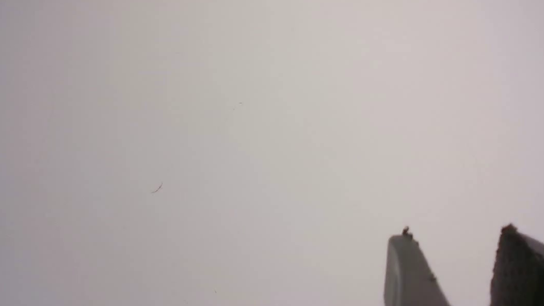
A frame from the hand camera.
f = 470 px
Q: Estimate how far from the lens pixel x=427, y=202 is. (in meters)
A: 0.39 meters.
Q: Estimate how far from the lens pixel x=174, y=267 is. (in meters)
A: 0.40 meters.
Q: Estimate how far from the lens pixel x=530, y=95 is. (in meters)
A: 0.39 meters.
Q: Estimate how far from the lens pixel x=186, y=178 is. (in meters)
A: 0.40 meters.
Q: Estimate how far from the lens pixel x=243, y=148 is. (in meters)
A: 0.40 meters.
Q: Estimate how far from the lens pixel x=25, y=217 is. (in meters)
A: 0.40 meters.
